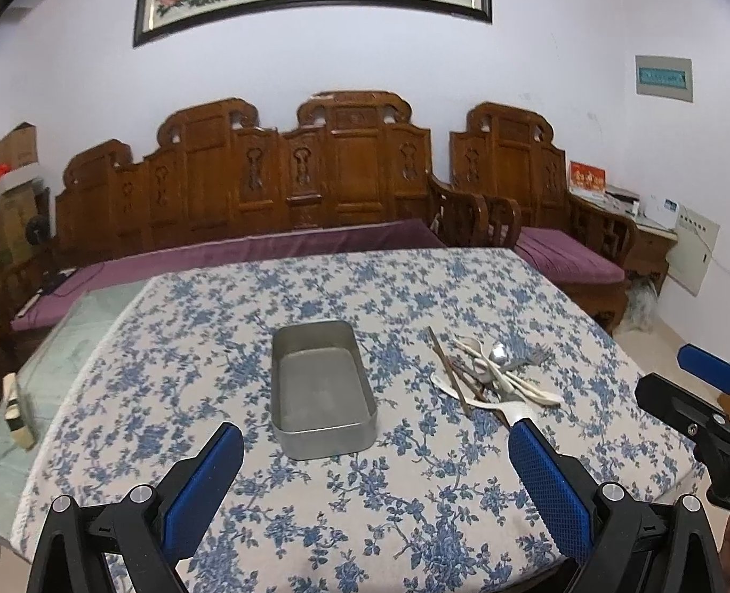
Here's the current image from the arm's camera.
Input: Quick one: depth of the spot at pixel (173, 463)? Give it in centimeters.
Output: 32.6 cm, roughly.
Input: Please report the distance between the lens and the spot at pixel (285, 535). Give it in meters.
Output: 0.260 m, roughly.
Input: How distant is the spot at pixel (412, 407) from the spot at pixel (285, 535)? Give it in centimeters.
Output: Estimated: 23.5 cm.
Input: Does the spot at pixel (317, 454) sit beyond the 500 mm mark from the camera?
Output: no
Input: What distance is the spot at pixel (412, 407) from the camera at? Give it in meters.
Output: The spot at pixel (412, 407) sits about 0.418 m away.
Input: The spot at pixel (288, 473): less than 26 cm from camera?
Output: no
